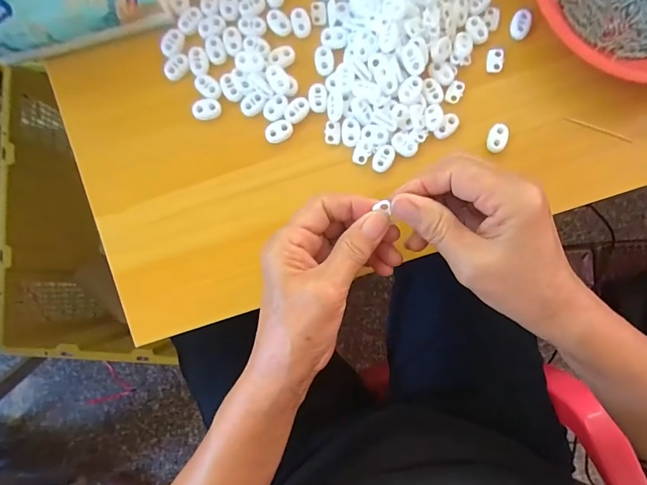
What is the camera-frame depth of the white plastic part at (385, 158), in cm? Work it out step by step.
Edge pixels: (384, 144), (384, 172)
Physical span across the view ≈ 2.2 cm
Span in the image = 172 - 144 = 28 px
Focal length ≈ 370 px
Distance from the camera = focal length * physical span / span in the image = 370 * 2.2 / 28 = 29.1 cm
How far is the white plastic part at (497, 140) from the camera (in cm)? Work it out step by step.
Edge pixels: (497, 123), (497, 153)
Physical span across the view ≈ 2.5 cm
Span in the image = 153 - 123 = 30 px
Distance from the camera = focal length * physical span / span in the image = 370 * 2.5 / 30 = 30.8 cm
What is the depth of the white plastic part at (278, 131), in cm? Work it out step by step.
Edge pixels: (264, 131), (293, 131)
Physical span across the view ≈ 2.3 cm
Span in the image = 293 - 264 = 29 px
Distance from the camera = focal length * physical span / span in the image = 370 * 2.3 / 29 = 29.3 cm
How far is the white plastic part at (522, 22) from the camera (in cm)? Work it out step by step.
Edge pixels: (526, 8), (515, 40)
Physical span across the view ≈ 2.7 cm
Span in the image = sqrt((526 - 515)^2 + (40 - 8)^2) = 34 px
Distance from the camera = focal length * physical span / span in the image = 370 * 2.7 / 34 = 29.4 cm
